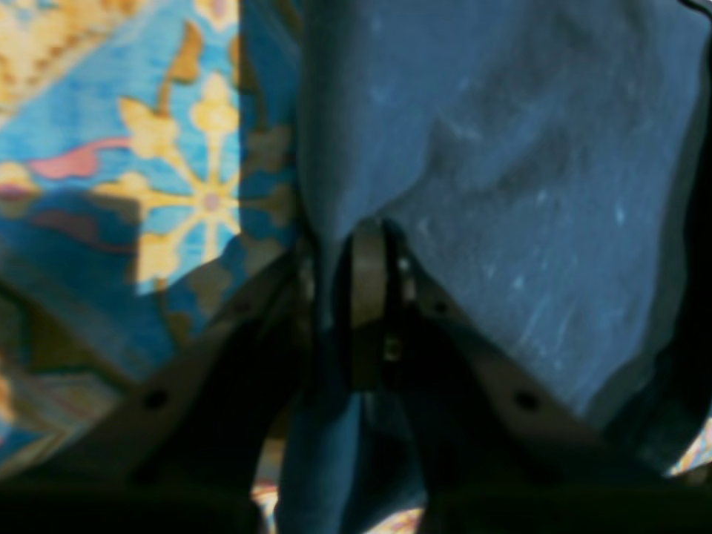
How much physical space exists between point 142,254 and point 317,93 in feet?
0.214

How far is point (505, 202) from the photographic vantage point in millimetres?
146

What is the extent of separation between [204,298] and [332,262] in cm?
4.4

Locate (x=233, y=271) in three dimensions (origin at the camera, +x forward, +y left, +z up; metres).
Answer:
(0.122, 0.037, -0.001)

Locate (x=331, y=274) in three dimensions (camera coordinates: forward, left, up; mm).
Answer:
(101, 6, -2)

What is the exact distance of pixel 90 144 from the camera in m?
0.102

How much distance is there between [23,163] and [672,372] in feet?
0.946

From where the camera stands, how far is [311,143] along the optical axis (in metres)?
0.108

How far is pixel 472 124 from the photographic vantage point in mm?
135

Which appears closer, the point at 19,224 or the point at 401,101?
the point at 19,224

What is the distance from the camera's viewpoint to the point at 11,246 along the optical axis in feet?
0.327

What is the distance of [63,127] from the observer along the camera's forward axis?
10.0 centimetres

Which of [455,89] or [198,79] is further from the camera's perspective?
[455,89]

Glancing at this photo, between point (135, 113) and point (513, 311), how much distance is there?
14.3 centimetres

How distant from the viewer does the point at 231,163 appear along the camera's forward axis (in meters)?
0.116

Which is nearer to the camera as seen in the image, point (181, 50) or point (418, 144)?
point (181, 50)

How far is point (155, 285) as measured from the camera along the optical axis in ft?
0.374

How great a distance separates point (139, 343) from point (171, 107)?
67 mm

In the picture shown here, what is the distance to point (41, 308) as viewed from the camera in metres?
0.104

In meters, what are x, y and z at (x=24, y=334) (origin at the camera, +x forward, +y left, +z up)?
(0.104, 0.087, -0.018)
